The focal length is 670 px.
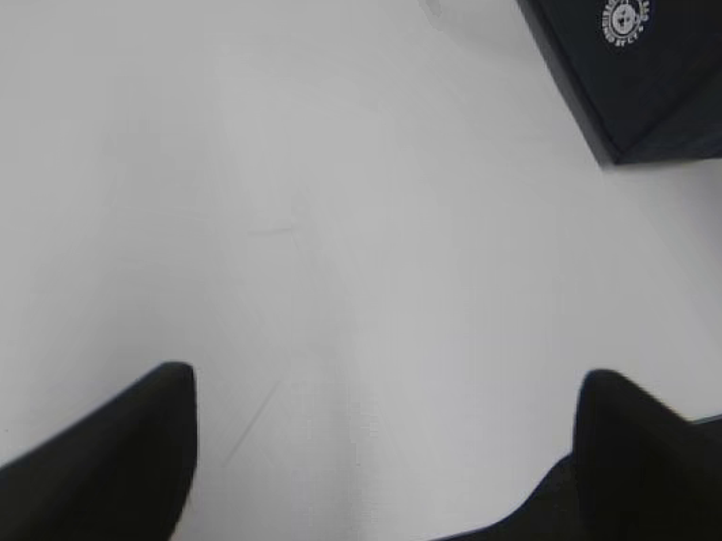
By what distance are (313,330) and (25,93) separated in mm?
254

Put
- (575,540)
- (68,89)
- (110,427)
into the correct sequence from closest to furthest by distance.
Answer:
(110,427), (575,540), (68,89)

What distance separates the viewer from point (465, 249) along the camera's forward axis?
0.38m

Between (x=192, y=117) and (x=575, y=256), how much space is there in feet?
0.83

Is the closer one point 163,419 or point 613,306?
point 163,419

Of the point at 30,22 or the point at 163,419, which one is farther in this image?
the point at 30,22

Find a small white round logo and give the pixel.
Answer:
(630,15)

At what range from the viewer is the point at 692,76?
34.6cm

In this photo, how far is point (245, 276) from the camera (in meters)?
0.38

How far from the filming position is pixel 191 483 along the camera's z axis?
0.395 ft

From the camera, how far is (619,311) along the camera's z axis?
363mm

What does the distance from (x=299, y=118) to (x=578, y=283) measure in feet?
0.66

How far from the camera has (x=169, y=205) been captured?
39.8cm

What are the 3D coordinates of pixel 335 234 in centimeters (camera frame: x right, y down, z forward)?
(-1.5, -2.1, 38.8)

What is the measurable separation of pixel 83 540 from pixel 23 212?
362 millimetres

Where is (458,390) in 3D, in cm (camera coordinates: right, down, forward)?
(5.0, 6.2, 34.5)

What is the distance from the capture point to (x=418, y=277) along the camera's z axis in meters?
0.37

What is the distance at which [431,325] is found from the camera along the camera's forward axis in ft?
1.19
